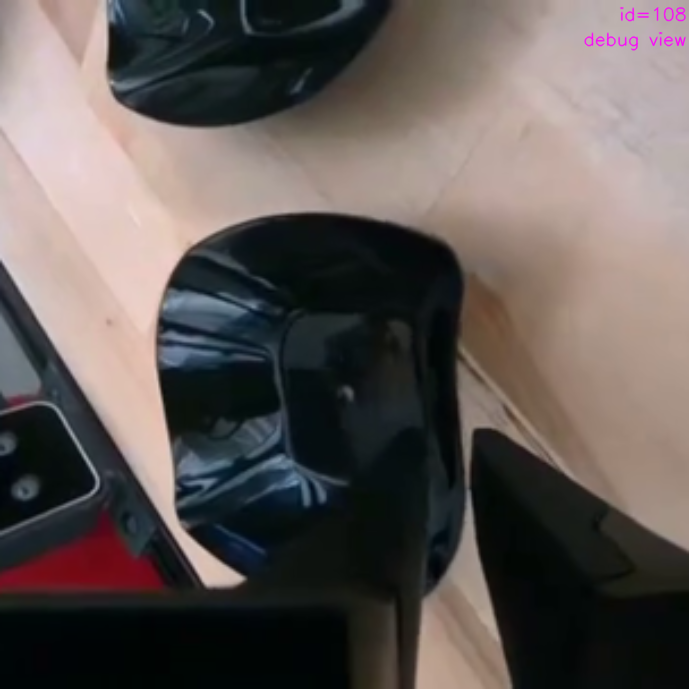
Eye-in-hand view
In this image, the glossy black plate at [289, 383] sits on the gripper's left.
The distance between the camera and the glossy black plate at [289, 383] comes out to 5 inches.
